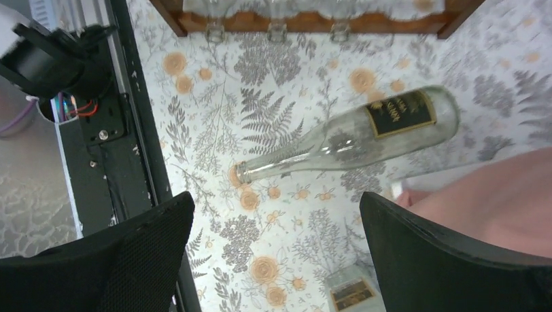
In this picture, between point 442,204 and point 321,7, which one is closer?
point 442,204

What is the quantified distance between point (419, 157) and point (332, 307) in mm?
257

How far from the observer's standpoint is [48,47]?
348 millimetres

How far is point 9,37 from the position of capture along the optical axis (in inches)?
13.04

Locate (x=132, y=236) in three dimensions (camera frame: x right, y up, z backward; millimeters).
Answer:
(-43, -24, -89)

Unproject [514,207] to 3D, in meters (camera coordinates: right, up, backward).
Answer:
(0.157, -0.034, -0.189)

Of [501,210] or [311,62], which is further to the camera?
[311,62]

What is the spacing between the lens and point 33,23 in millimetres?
358

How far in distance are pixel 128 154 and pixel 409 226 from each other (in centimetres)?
47.0

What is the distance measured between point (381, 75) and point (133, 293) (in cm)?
45.7

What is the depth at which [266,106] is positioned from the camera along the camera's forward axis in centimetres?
46.6

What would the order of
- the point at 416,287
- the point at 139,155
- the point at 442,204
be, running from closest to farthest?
the point at 416,287 < the point at 442,204 < the point at 139,155

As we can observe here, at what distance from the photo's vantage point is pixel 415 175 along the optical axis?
0.437 metres

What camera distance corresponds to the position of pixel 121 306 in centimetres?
8.1

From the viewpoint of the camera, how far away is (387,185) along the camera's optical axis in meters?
0.439

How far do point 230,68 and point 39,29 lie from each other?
244mm

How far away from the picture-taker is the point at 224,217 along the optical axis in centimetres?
45.2

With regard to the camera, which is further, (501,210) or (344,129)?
(344,129)

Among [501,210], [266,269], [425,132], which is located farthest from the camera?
[266,269]

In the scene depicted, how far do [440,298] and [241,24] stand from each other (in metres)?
0.460

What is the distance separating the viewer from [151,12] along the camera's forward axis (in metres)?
0.499

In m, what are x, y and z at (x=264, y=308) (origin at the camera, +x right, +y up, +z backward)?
(-0.017, -0.227, -0.432)

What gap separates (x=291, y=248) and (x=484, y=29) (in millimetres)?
452
